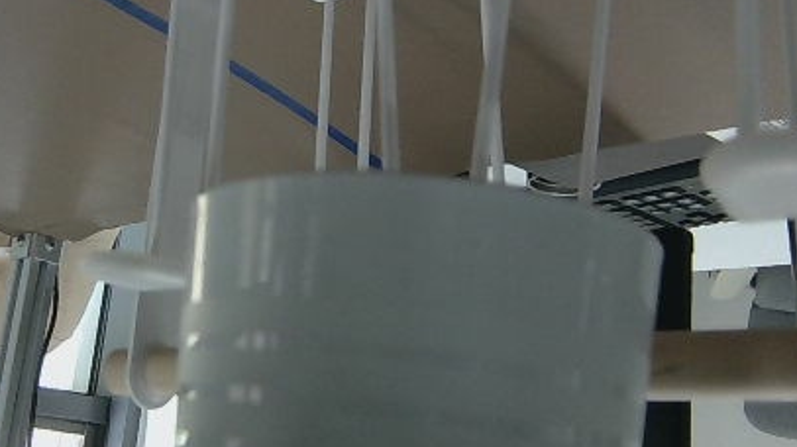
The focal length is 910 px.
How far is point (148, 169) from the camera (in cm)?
62.1
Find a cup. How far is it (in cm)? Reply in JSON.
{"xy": [417, 355], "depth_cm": 10.6}
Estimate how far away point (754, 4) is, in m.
0.15
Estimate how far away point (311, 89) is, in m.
0.48
